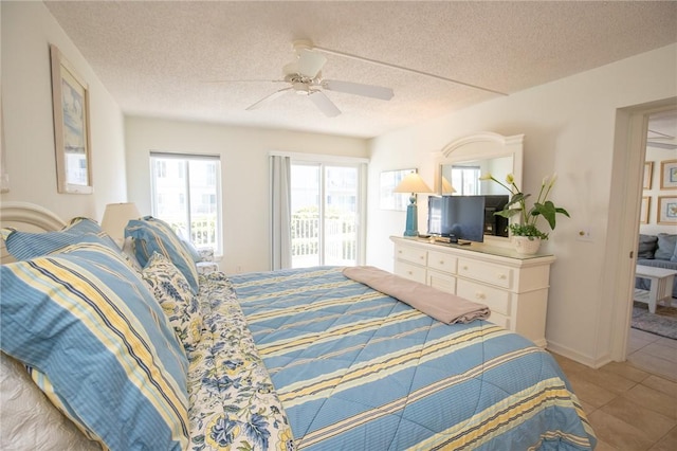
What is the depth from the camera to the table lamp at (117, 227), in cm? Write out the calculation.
Edge pixels: (133, 203), (112, 238)
True span across the line of sight ≈ 31.4 cm
Apparent span = √((133 - 112)² + (238 - 203)²) = 41 px
Focal length ≈ 310 px
Depth = focal length × true span / apparent span = 310 × 31.4 / 41 = 237.4 cm
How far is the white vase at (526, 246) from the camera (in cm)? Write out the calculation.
Edge pixels: (511, 240), (541, 242)
True span across the line of sight ≈ 25.6 cm
Apparent span = √((541 - 511)² + (242 - 240)²) = 30 px
Depth = focal length × true span / apparent span = 310 × 25.6 / 30 = 264.5 cm
